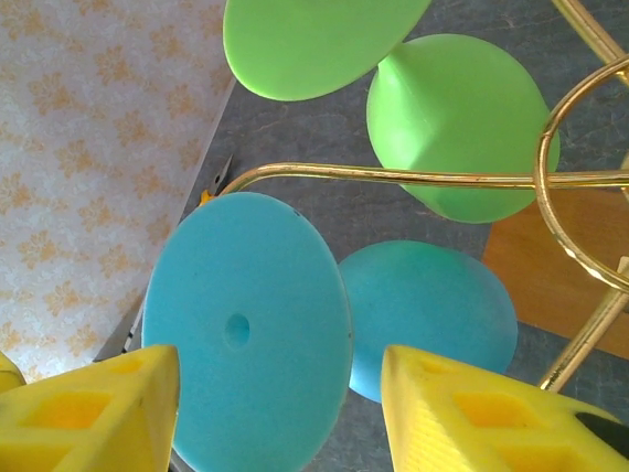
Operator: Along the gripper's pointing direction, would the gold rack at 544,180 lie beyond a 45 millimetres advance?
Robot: nope
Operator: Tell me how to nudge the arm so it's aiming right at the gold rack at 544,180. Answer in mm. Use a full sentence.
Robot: For a straight-on approach to the gold rack at 544,180, shift the end effector 61 millimetres to the right and 34 millimetres up.
